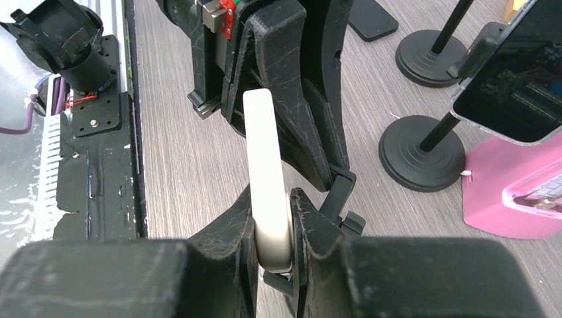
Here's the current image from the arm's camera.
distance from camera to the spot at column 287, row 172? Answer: 39.1 centimetres
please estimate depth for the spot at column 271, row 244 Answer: 9.7 centimetres
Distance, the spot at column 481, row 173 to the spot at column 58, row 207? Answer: 54.1 centimetres
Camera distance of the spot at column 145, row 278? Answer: 3.5 centimetres
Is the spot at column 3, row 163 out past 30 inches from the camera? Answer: No
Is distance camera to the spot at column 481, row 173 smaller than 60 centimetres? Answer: Yes
